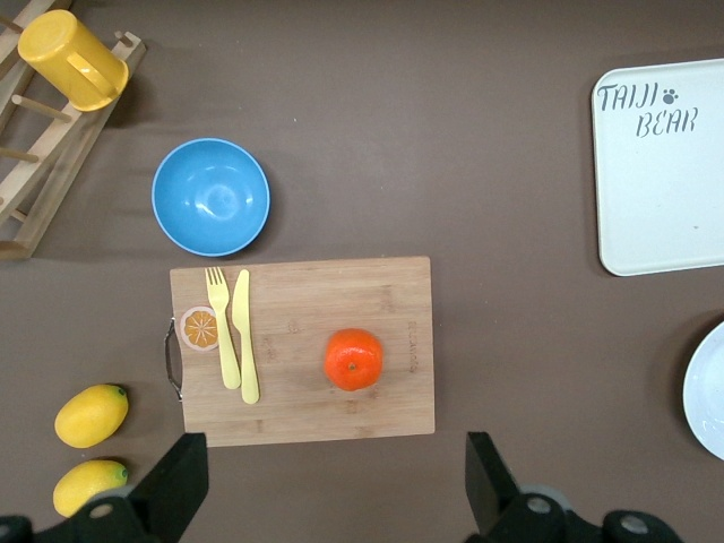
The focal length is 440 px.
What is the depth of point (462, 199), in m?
0.57
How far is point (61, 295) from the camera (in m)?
0.56
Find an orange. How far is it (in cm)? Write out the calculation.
Position in the image: (352, 359)
Edges: (353, 328), (353, 390)
Span in pixels = 390 - 328 = 62 px
Actual span ≈ 7.4 cm
Distance = focal length × actual span / span in pixels = 440 × 7.4 / 62 = 52.5 cm
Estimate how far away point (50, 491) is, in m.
0.58
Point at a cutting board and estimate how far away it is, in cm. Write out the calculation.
Position in the image: (302, 385)
Edges: (180, 358), (433, 345)
Span in pixels = √((433 - 180)² + (358 - 345)²) = 253 px
Actual span ≈ 32.5 cm
Distance = focal length × actual span / span in pixels = 440 × 32.5 / 253 = 56.5 cm
